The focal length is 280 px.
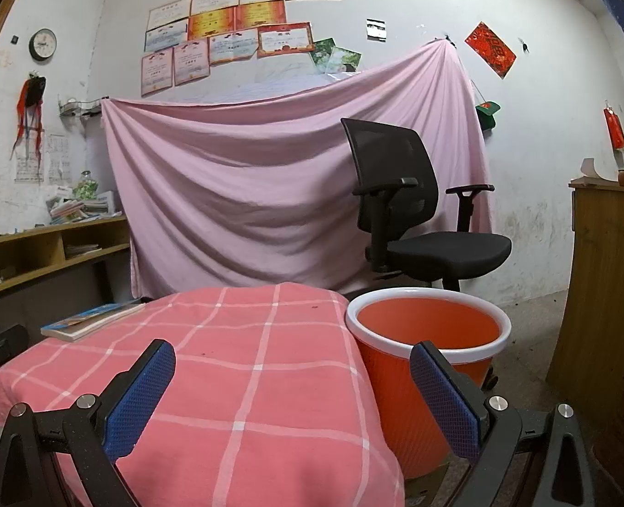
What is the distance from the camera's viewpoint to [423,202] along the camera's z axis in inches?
45.85

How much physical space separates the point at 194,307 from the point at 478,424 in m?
0.50

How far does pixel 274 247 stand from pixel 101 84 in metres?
1.45

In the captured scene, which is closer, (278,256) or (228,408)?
(228,408)

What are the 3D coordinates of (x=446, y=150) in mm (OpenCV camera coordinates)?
(661, -498, 1200)

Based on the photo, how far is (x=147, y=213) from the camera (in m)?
1.15

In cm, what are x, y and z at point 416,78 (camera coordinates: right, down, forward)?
(54.6, -88.1, 116.1)

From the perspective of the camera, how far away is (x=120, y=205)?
3.768ft

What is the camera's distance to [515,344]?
1029 millimetres

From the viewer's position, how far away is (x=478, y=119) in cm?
113.7

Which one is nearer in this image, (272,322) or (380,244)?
(272,322)

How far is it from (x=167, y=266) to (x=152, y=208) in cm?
28.2

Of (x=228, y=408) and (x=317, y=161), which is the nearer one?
(x=228, y=408)

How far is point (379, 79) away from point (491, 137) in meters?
0.70

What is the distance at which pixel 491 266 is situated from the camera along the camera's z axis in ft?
2.42

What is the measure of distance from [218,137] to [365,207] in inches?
28.83

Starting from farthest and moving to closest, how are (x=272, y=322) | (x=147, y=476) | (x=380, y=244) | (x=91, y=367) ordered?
(x=380, y=244)
(x=272, y=322)
(x=91, y=367)
(x=147, y=476)

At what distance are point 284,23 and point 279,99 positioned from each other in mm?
514

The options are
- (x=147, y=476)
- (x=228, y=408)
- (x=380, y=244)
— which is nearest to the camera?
(x=147, y=476)

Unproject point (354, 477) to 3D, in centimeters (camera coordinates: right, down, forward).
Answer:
(3.4, 15.6, 15.0)

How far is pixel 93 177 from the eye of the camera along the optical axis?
3.746 feet

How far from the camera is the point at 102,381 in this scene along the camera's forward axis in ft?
0.75

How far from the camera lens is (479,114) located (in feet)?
3.79
